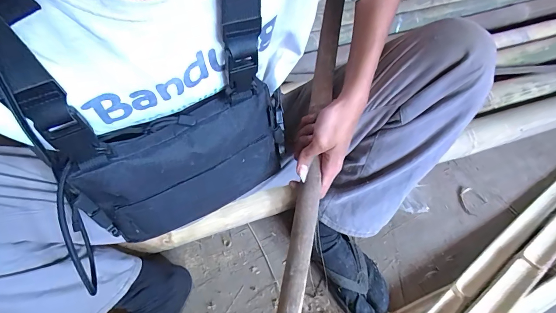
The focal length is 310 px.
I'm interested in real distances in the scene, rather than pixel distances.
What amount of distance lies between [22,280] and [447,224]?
738 millimetres

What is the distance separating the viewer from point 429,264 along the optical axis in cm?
61.4

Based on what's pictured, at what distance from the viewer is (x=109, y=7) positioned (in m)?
0.200

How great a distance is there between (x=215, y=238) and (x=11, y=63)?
513 mm

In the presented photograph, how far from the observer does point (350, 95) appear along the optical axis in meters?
0.377

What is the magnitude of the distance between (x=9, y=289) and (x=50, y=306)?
0.051 meters

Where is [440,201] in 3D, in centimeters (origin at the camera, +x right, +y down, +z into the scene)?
(37.7, 10.5, 72.1)

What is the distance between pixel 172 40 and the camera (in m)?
0.261

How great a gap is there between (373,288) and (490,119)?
1.924ft

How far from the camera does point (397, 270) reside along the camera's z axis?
2.013 ft

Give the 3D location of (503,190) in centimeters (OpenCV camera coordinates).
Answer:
(53.2, 8.1, 73.4)

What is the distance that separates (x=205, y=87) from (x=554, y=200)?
84.0 centimetres

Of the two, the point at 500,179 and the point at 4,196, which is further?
the point at 500,179

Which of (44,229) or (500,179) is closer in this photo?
(44,229)

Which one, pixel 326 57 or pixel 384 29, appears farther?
pixel 326 57

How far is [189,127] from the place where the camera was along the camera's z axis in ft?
1.117

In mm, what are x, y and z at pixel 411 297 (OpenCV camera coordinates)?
(245, 258, 570)

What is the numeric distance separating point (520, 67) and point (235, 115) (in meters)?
1.114

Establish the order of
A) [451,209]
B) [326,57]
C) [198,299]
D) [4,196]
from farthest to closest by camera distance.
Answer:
[451,209] → [198,299] → [326,57] → [4,196]

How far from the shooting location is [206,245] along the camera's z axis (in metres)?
0.649

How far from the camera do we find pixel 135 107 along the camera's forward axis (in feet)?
0.956

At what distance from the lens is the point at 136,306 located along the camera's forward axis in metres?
0.465

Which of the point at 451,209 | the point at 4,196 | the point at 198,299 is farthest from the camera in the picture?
the point at 451,209
